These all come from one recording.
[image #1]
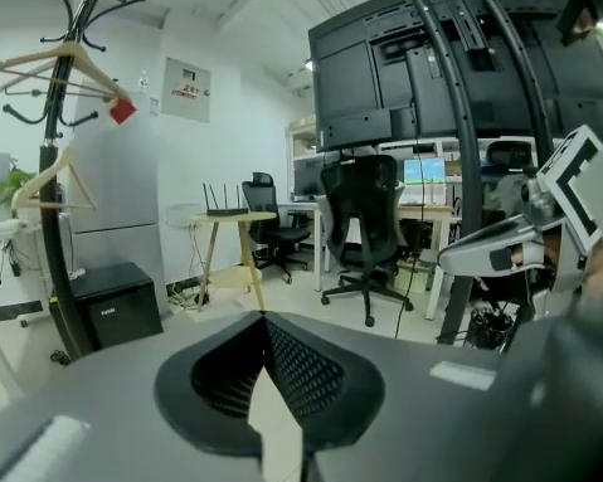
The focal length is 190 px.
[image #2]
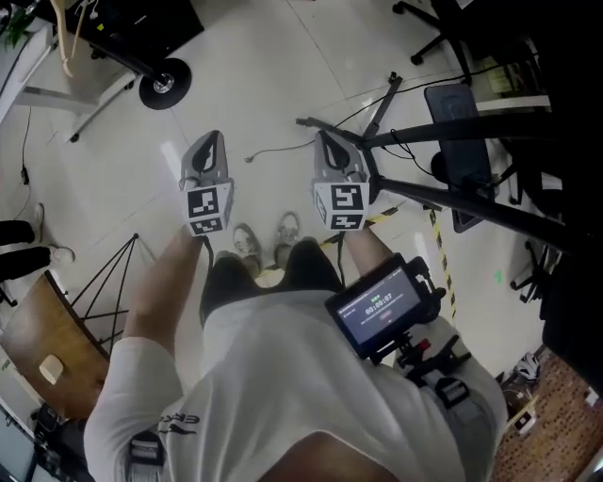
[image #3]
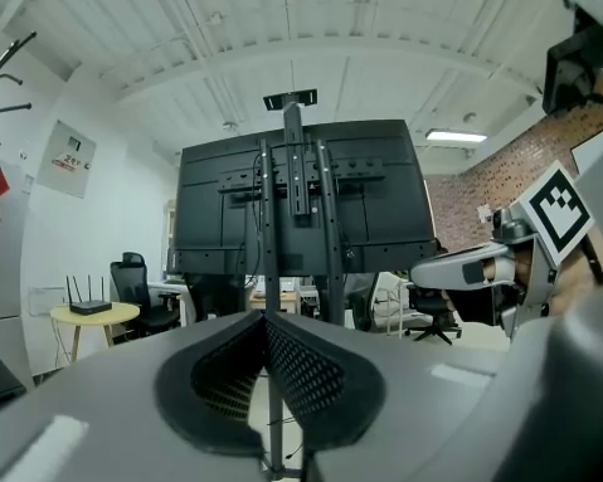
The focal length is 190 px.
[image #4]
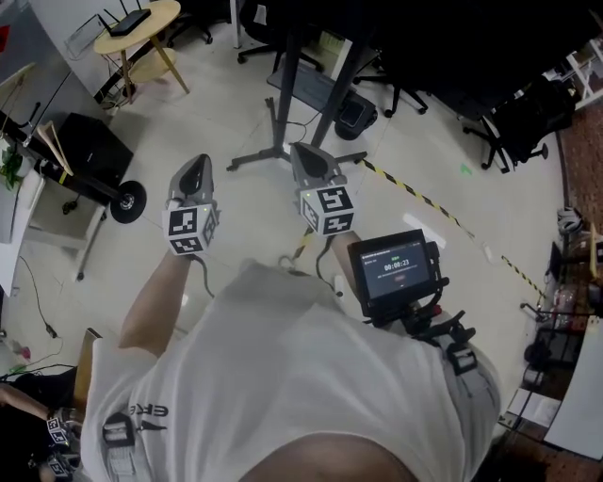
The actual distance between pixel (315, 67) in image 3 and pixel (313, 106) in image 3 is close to 0.59 metres.
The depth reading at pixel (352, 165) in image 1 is 1.12 metres.
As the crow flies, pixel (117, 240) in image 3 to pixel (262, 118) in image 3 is 2.33 metres.
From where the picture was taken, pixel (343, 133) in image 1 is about 0.66 metres away.
